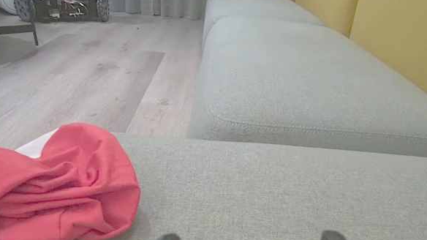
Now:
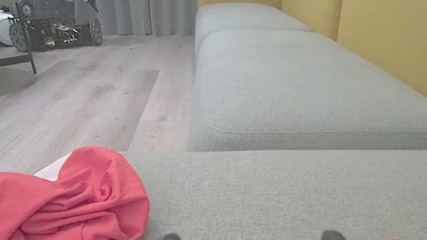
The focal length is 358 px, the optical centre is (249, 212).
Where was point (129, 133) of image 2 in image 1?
[129, 114]
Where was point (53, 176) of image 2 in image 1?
[35, 153]
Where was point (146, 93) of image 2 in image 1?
[149, 75]
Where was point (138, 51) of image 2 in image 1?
[145, 31]
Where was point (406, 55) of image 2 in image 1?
[421, 59]
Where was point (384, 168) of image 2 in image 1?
[397, 174]
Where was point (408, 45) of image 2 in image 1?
[424, 47]
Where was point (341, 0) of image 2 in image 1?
out of view
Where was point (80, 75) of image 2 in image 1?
[82, 51]
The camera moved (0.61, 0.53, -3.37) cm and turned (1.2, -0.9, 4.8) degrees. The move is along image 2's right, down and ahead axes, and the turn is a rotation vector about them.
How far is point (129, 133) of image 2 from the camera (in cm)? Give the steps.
Same point in image 1: (129, 114)
Lens distortion: small
Without the rotation = (129, 114) rotated by (-1.2, 0.9, -4.8) degrees = (128, 133)
Shift in x = 128 - 129 = -1 px, too small to triangulate
Depth: about 146.3 cm
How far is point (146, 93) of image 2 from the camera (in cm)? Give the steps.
Same point in image 1: (149, 75)
Lens distortion: small
Without the rotation = (149, 75) rotated by (-1.2, 0.9, -4.8) degrees = (145, 93)
Shift in x = 145 - 146 = -1 px, too small to triangulate
Depth: about 192.1 cm
